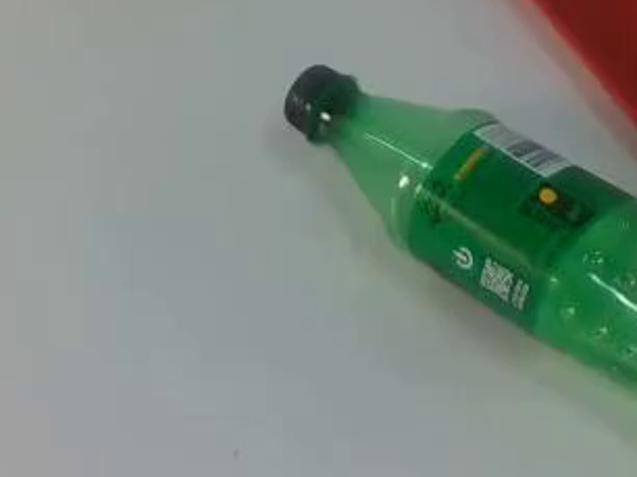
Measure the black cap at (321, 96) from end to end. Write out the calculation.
Real size ≈ 2.9 cm
Edges: (292, 126), (342, 75)
Apparent size = √((342 - 292)² + (126 - 75)²) = 71 px
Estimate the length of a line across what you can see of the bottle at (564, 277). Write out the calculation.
Real size ≈ 5.8 cm
Edges: (532, 332), (617, 188)
Apparent size = √((617 - 532)² + (332 - 188)²) = 167 px
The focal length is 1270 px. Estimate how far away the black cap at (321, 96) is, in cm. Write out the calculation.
Distance from the camera = focal length · real size / apparent size = 1270 · 2.9 / 71 = 51.9 cm
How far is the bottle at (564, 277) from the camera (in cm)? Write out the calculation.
Distance from the camera = focal length · real size / apparent size = 1270 · 5.8 / 167 = 44.1 cm
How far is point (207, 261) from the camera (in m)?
0.510
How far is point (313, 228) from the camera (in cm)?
51.4
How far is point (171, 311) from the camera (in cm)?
49.7
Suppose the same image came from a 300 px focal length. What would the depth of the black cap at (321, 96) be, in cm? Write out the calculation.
Distance from the camera = focal length · real size / apparent size = 300 · 2.9 / 71 = 12.3 cm
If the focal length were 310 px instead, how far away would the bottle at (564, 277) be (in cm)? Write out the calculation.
Distance from the camera = focal length · real size / apparent size = 310 · 5.8 / 167 = 10.8 cm
